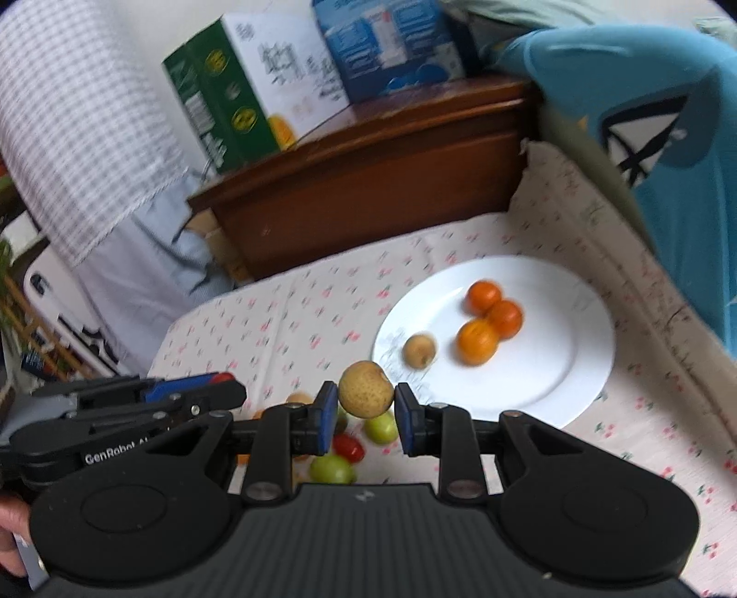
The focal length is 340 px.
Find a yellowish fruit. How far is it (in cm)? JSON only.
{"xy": [364, 387], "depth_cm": 13.8}
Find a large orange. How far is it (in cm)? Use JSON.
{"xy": [477, 339], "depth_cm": 25.1}
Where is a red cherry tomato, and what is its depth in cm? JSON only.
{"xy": [346, 445], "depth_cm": 24.1}
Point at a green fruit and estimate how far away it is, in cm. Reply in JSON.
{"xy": [328, 468], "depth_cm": 22.3}
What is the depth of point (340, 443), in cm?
24.4
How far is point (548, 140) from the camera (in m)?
0.320
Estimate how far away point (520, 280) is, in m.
0.308
